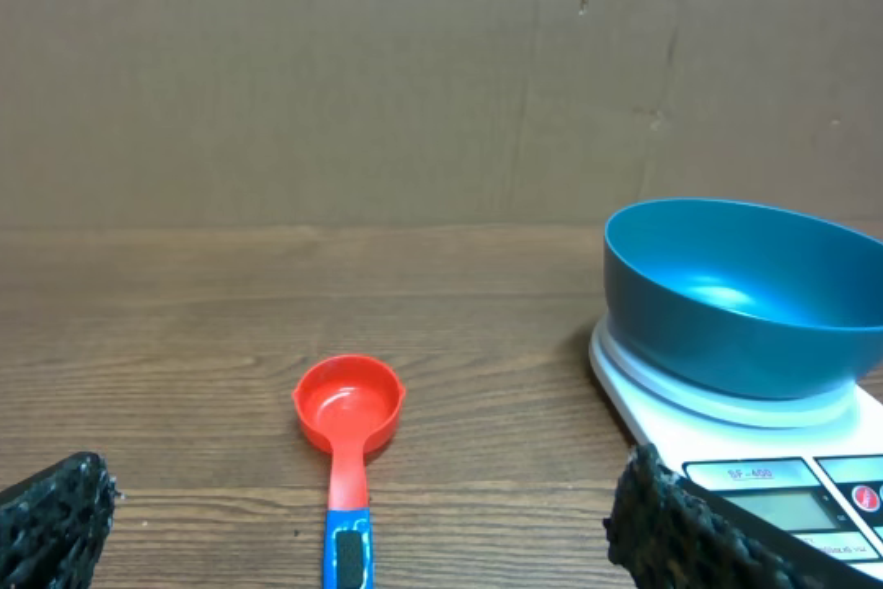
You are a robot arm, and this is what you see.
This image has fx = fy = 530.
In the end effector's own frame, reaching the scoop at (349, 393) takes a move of 1.4 cm to the left, 13.3 cm down and 20.7 cm forward.
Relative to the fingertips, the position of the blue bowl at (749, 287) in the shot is higher.
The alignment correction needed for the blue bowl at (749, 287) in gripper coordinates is 27.4 cm to the right and 9.0 cm down.
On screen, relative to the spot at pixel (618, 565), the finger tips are higher.
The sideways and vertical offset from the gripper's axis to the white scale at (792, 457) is 22.6 cm to the right and 13.0 cm down.
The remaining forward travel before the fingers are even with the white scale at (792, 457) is 14.5 cm.
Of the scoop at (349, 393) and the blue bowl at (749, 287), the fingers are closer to the scoop.
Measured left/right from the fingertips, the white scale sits 22.6 cm to the right.
